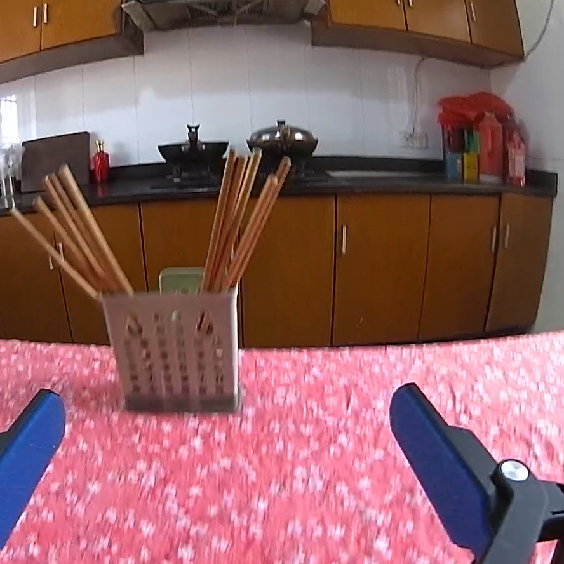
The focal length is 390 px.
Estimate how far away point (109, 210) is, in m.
1.50
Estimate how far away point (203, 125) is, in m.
1.94
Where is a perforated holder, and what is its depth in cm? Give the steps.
Pixel: (174, 345)
Opposite edges: (115, 356), (238, 349)
Size in pixels = sqrt((238 - 115)**2 + (356 - 349)**2) = 123 px
Physical size ~ 12.9 cm
Depth = focal length * physical size / size in pixels = 390 * 12.9 / 123 = 40.9 cm
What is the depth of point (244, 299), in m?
1.61
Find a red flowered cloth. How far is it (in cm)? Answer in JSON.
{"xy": [273, 545], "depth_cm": 24.5}
